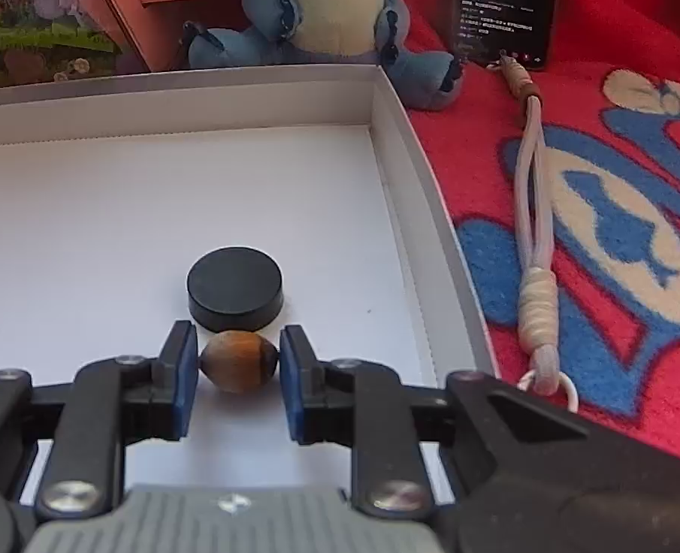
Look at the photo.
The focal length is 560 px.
> Camera distance of the surface at <652, 322>?
19.9 cm
> For this image, determine the depth of the surface at <547, 23>.
35.9 cm
> depth from camera for the surface at <460, 201>
24.8 cm
> Estimate the distance from the camera to the surface at <216, 72>.
26.3 cm
> What depth does the camera see the surface at <255, 318> at?
18.7 cm
